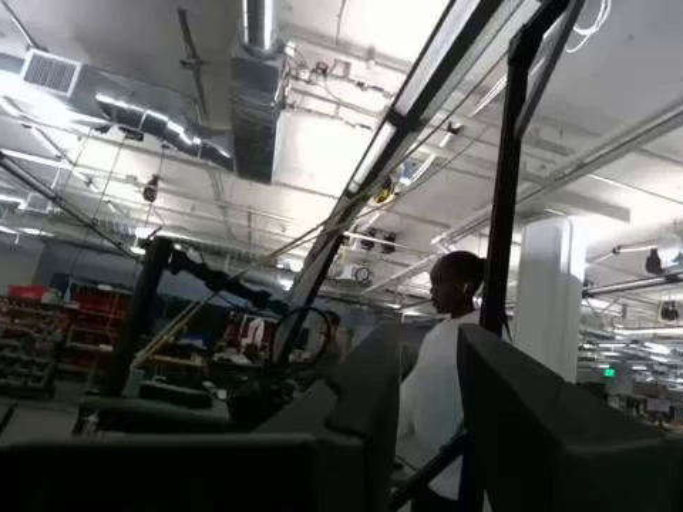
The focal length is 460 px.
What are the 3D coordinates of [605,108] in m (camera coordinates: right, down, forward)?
(1.678, -0.940, 2.773)

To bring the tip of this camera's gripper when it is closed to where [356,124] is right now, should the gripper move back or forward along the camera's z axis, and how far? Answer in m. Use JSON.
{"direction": "forward", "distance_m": 3.260}

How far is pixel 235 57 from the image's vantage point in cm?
278.4

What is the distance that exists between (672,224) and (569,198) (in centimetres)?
100.4

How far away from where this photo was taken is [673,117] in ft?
8.338

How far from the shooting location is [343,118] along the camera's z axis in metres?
3.366

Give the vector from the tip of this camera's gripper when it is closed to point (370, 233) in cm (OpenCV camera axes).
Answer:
(32.1, -27.0, 516.5)

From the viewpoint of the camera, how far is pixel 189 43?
3.025 m

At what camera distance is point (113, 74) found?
11.427 ft

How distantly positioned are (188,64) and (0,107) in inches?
81.97

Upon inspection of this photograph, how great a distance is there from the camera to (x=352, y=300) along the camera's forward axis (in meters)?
5.335

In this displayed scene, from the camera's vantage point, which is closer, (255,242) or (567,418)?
(567,418)

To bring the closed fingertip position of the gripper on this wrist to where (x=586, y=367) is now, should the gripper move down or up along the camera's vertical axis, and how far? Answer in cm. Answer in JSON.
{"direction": "down", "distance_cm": 124.6}

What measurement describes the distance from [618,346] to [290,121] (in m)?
4.295

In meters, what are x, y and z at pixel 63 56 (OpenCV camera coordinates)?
(-1.943, -1.404, 3.436)

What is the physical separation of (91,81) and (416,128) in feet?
8.095

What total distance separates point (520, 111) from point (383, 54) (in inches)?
81.83

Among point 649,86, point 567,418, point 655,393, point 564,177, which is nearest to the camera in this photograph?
point 567,418

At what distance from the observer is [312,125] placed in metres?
3.582

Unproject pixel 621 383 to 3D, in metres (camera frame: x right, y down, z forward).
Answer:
(3.092, 1.414, 4.778)

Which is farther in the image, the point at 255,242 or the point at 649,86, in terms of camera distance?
the point at 255,242

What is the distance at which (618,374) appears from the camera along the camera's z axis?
189.78 inches

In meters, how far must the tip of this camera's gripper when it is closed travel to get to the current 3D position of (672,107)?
3.281

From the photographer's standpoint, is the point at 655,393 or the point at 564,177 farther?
the point at 655,393

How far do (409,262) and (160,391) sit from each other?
14.149 ft

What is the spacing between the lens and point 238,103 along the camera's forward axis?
3176 millimetres

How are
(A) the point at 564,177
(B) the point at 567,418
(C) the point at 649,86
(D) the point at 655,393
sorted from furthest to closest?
(D) the point at 655,393 > (A) the point at 564,177 > (C) the point at 649,86 > (B) the point at 567,418
